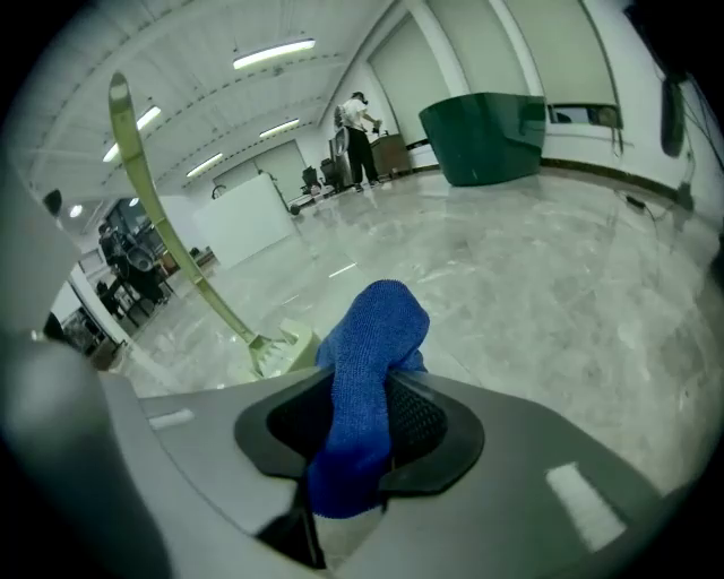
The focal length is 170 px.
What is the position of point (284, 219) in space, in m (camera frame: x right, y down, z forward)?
(-0.697, -0.536, 1.348)

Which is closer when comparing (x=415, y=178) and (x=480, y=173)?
(x=480, y=173)

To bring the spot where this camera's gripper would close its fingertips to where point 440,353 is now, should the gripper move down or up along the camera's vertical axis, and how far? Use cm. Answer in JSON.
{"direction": "down", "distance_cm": 4.4}

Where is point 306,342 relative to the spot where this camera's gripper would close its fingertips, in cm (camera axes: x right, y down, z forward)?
(-5.2, 0.7, 5.3)

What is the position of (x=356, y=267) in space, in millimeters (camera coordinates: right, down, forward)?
(-24, -42, 490)

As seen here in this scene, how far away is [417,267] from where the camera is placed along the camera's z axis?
388 mm

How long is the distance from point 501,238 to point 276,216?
1506 mm

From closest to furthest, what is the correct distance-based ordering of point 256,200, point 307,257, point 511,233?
1. point 511,233
2. point 307,257
3. point 256,200

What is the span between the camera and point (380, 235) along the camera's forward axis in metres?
0.636

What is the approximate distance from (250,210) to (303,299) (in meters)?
1.239

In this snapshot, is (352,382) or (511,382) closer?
(352,382)

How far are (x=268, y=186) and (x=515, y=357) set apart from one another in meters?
1.669

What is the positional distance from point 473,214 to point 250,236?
1545 millimetres

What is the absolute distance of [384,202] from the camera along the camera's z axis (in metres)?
1.160

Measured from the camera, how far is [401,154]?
252.2 centimetres

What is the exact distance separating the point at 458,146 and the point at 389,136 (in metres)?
2.266

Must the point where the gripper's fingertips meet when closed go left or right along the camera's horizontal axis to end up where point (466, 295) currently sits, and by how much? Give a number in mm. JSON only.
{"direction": "right", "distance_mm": 183}

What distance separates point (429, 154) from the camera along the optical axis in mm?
2289

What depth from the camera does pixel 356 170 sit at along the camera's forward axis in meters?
2.487

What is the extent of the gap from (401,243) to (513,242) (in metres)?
0.312

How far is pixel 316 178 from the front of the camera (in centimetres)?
456.3

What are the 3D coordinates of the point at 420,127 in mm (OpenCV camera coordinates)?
(922, -2601, 2210)

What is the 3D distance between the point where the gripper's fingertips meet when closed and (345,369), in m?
0.022

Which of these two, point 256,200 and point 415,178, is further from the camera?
point 415,178

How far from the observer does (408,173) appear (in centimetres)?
285.9

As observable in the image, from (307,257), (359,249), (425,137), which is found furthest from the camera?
(425,137)

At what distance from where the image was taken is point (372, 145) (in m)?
2.531
